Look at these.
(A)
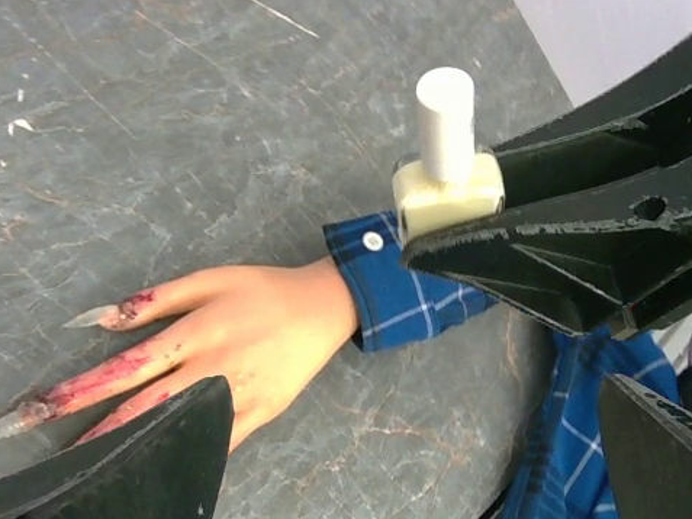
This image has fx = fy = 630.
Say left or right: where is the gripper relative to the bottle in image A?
left

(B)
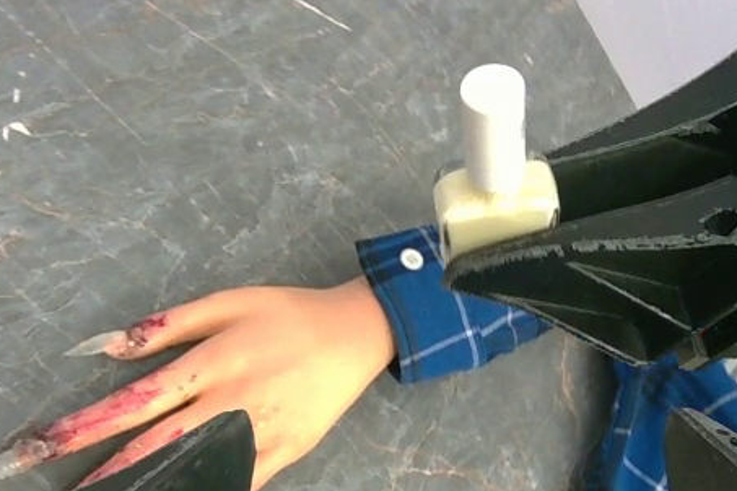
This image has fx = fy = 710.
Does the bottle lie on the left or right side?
right

